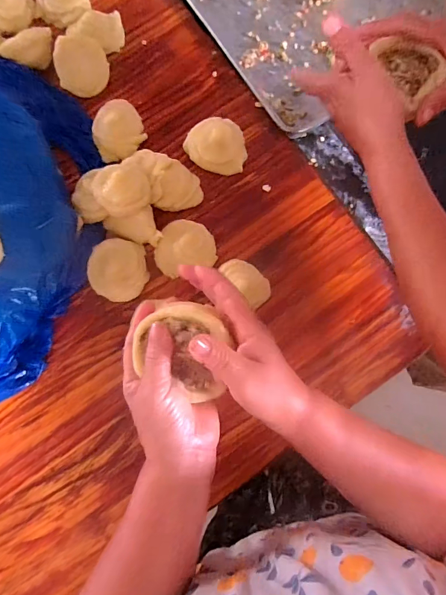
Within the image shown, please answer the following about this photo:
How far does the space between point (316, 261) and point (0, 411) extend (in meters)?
0.497

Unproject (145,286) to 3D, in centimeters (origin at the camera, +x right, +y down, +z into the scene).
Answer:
(-11.3, -1.6, 52.5)

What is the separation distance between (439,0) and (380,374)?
634mm

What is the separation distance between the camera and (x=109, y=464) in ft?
1.651

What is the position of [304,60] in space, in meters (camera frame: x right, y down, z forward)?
(0.137, -0.398, 0.605)

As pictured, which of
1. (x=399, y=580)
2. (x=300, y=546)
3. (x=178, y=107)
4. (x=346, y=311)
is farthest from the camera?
(x=178, y=107)

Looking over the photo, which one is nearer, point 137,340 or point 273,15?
point 137,340

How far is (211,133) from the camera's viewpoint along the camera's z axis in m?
0.529

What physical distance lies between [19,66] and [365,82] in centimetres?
53.3

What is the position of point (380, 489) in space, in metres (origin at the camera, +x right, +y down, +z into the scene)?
(0.134, 0.163, 0.306)

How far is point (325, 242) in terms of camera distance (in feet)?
1.718

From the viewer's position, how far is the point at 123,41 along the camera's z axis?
1.904ft

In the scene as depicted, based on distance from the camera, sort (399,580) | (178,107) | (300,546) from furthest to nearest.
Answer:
(178,107), (300,546), (399,580)

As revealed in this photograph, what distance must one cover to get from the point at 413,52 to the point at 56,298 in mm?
501

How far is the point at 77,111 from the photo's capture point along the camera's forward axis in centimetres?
56.4

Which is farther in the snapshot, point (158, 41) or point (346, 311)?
point (158, 41)

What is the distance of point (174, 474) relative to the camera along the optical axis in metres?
0.296

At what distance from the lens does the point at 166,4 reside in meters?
0.587

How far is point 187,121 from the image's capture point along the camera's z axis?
1.857 feet

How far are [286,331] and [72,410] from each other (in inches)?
12.80

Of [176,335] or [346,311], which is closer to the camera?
[176,335]

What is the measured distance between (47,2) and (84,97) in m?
0.154

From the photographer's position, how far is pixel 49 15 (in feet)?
1.865
